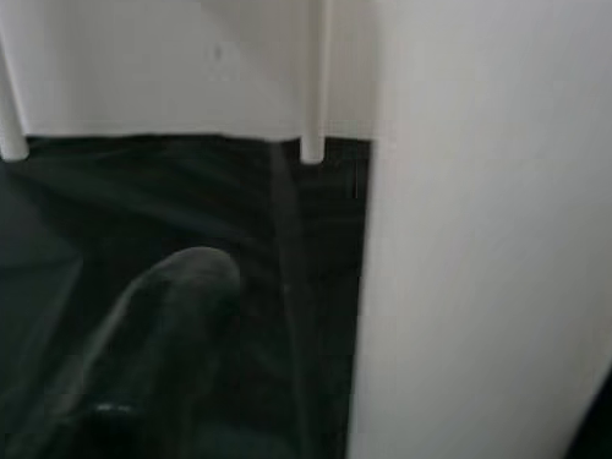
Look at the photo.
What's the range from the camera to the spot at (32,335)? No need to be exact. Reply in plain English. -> The estimated depth of the spot at (32,335) from the camera is 28 centimetres.
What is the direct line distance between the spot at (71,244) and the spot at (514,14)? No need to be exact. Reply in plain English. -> In the real scene, the spot at (71,244) and the spot at (514,14) are separated by 37 centimetres, point to point.
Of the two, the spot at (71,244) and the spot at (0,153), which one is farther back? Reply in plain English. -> Ranking the spot at (71,244) and the spot at (0,153) by depth, the farther comes out as the spot at (0,153).
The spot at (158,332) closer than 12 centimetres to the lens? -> yes
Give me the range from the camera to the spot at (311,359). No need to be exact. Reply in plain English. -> The estimated depth of the spot at (311,359) from the camera is 26 centimetres.
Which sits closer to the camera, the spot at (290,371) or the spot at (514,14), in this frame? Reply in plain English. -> Looking at the spot at (290,371) and the spot at (514,14), what sits nearer the lens is the spot at (514,14).
